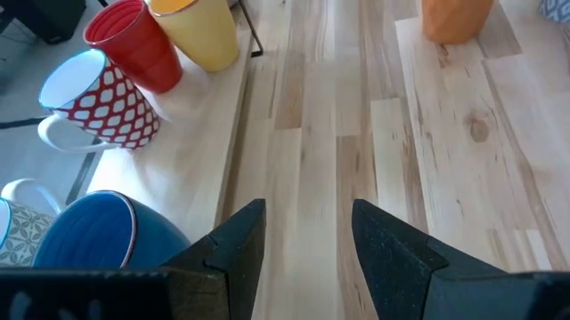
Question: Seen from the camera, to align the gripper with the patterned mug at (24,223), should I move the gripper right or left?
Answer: left

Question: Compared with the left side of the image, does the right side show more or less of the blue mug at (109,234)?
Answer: less

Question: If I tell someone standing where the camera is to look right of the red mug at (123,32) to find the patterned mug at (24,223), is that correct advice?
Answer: no

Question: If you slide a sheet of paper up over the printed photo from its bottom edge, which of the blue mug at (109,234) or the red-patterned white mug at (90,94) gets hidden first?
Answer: the blue mug

